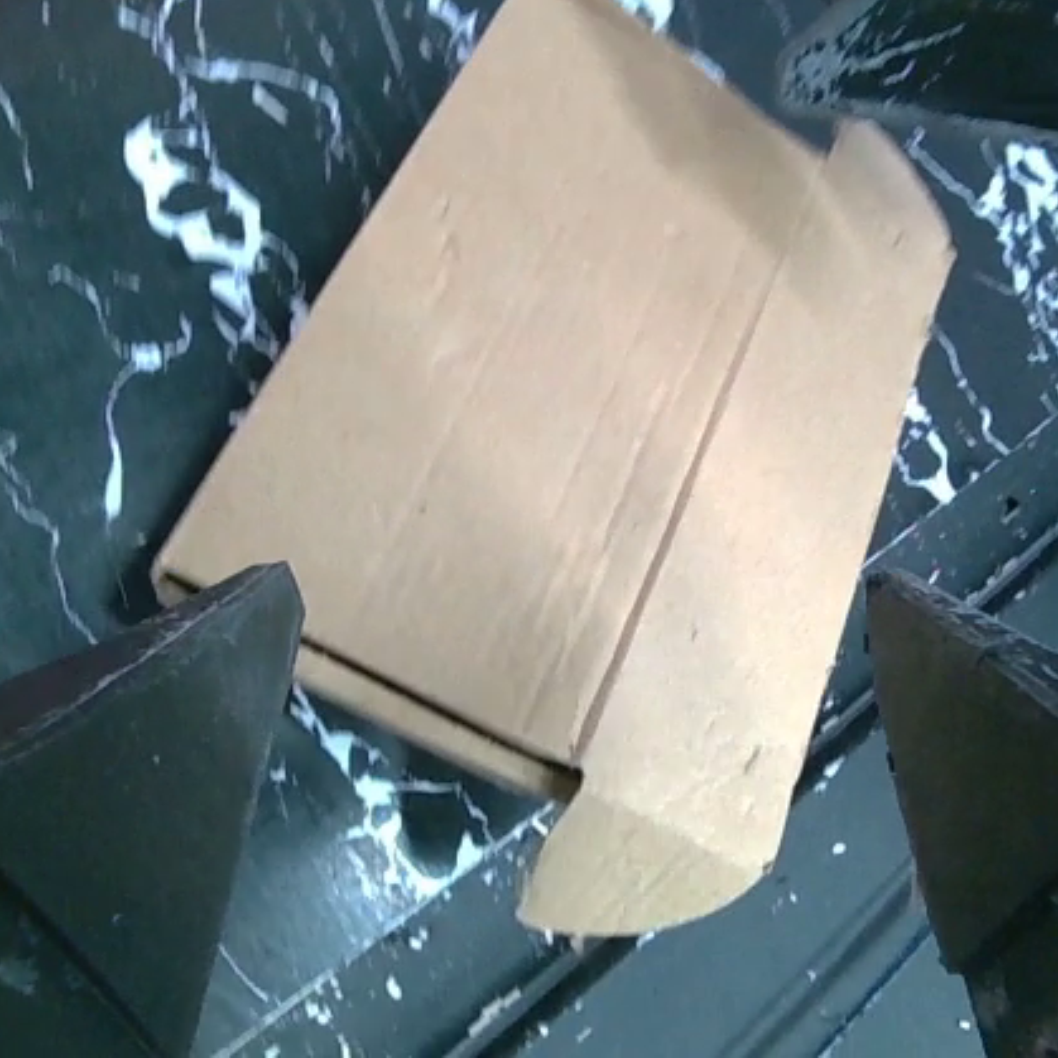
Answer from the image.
<question>is the cardboard seen at (x=564, y=450) over 330 millimeters wide</question>
<answer>no</answer>
<question>How far back from the lens is the cardboard seen at (x=564, y=450)? No need to be exact.</question>
<answer>around 214 millimeters</answer>
